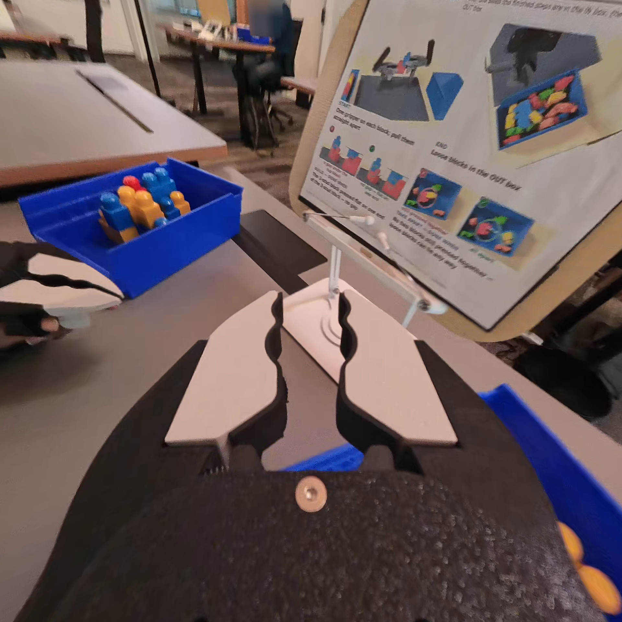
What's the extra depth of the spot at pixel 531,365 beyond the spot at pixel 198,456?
123.1 cm
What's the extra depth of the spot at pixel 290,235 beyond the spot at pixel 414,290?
35.2 cm
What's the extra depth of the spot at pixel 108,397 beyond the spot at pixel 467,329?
7.3 cm
